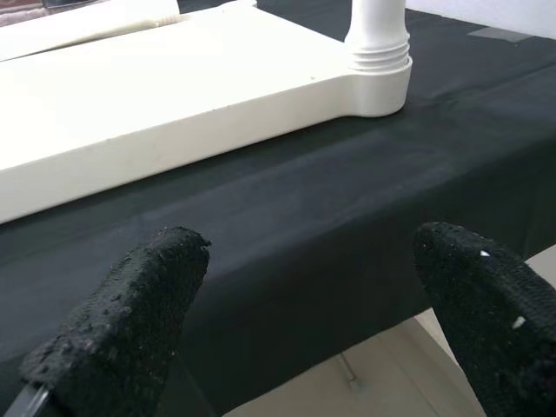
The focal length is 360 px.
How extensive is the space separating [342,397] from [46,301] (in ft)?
2.407

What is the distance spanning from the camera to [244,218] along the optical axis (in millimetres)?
188

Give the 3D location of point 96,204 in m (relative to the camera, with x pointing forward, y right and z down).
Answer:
(0.212, -0.110, -0.003)

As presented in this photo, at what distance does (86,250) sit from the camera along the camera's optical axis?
0.184m

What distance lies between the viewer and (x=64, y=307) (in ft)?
0.516

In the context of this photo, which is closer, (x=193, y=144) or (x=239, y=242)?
(x=239, y=242)

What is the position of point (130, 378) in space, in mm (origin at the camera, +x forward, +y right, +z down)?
(61, -26, 29)

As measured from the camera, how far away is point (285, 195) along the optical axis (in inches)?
7.83

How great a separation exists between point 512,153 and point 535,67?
0.508 ft

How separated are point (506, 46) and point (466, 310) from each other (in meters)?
0.382

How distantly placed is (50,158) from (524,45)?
423mm

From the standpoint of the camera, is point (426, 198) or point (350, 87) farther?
point (350, 87)

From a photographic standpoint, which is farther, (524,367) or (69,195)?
(69,195)

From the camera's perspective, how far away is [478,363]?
0.073m

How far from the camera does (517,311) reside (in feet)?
0.205

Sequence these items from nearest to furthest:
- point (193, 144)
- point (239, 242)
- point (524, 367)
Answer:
point (524, 367), point (239, 242), point (193, 144)

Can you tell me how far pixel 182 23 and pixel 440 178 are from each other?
15.22 inches

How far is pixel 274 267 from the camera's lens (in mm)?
167

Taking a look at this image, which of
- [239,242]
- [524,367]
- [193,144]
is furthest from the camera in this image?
[193,144]

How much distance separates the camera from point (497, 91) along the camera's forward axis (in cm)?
27.4

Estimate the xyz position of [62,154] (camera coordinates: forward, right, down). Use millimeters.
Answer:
(204, -125, -32)

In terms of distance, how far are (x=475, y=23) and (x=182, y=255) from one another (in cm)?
49.3

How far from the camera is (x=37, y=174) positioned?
0.204 meters
